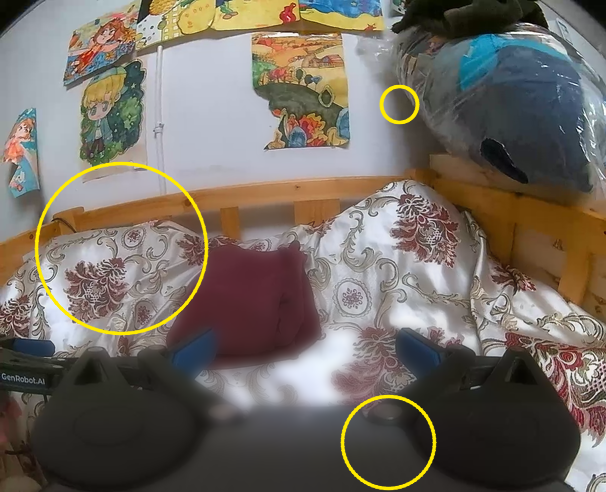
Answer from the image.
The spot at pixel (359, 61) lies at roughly 64.5 cm from the camera.
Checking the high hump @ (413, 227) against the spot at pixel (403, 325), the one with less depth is the spot at pixel (403, 325).
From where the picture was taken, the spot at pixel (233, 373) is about 35.2 cm away.
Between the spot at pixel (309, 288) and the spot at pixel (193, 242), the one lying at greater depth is the spot at pixel (193, 242).
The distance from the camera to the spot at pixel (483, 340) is 26.3 cm.
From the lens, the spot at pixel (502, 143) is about 32.5 cm away.
